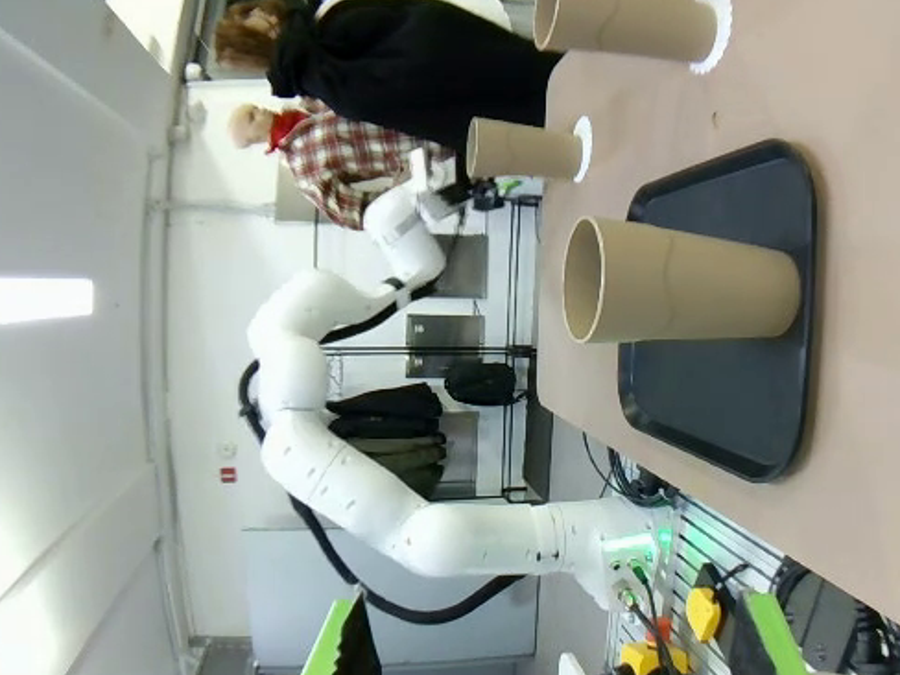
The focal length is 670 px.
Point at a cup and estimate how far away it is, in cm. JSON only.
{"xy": [637, 279], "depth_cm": 40.6}
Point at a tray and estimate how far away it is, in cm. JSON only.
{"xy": [723, 399], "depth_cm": 56.3}
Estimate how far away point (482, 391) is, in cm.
394.0
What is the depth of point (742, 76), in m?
0.502
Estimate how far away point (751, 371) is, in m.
0.523
